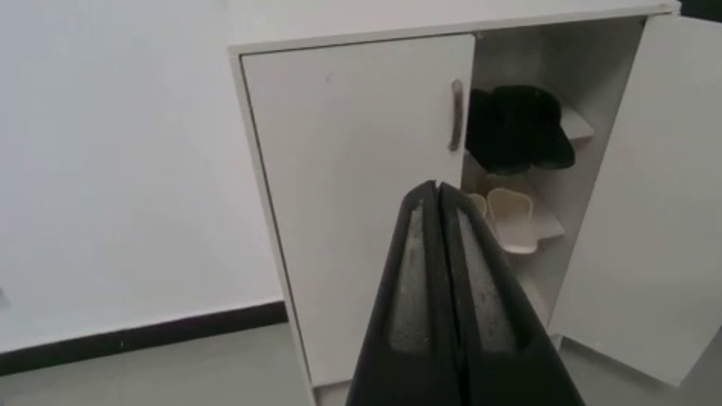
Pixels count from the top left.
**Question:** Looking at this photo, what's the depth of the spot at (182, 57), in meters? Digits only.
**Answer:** 0.880

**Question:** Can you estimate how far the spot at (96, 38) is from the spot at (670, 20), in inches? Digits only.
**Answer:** 33.8

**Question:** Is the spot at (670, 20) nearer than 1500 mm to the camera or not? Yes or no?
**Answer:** yes

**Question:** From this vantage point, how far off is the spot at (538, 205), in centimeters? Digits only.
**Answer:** 106.0

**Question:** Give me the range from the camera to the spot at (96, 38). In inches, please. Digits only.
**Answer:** 33.1

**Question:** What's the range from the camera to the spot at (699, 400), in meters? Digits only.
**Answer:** 1.120

